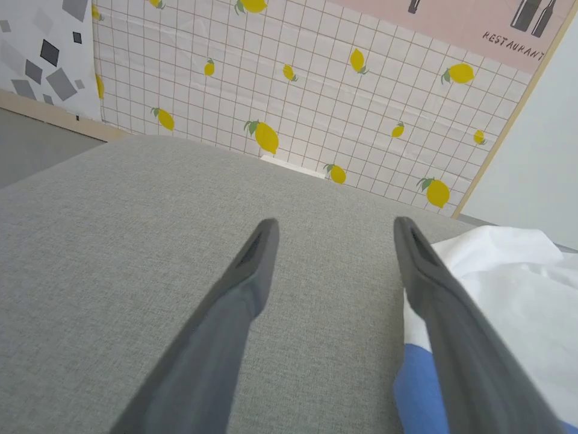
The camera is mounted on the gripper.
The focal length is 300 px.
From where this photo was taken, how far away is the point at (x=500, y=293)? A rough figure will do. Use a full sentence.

In camera coordinates, the point at (x=500, y=293) has a depth of 224 mm.

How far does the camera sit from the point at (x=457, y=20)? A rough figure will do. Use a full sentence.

The point at (x=457, y=20) has a depth from the camera of 689 mm.

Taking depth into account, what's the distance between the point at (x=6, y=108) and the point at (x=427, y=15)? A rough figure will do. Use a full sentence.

The distance separating the point at (x=6, y=108) and the point at (x=427, y=15) is roughly 1490 mm.

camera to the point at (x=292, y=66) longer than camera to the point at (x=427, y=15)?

yes

